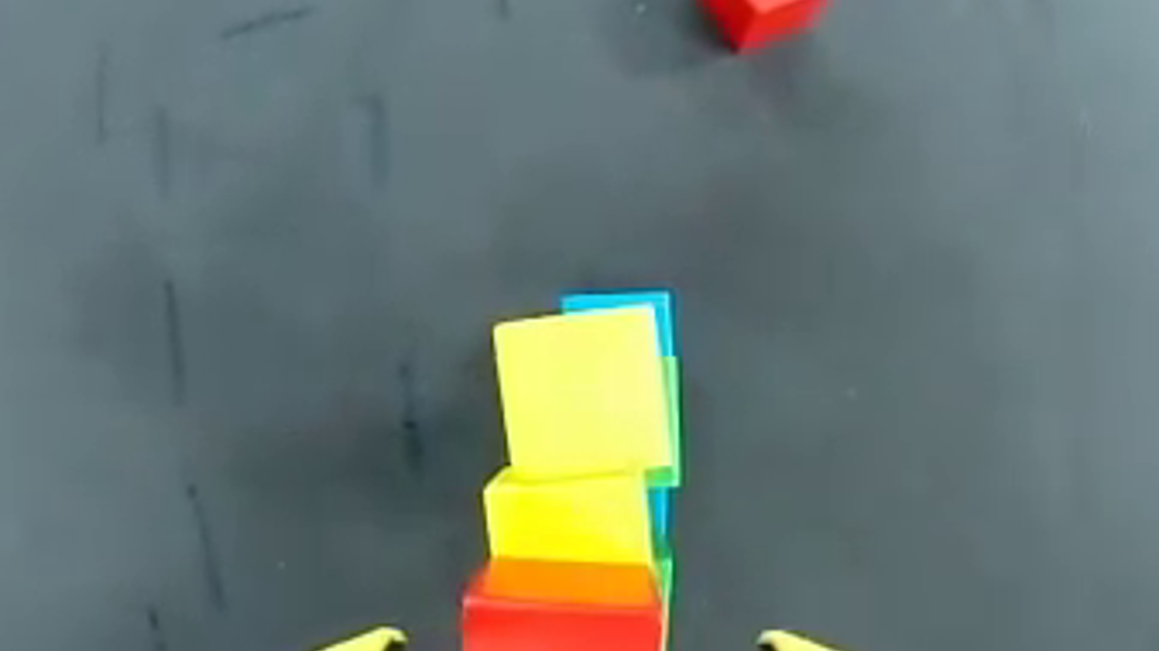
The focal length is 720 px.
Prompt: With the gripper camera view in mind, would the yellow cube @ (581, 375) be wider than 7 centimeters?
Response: no

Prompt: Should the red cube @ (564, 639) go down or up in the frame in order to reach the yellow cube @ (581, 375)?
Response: up

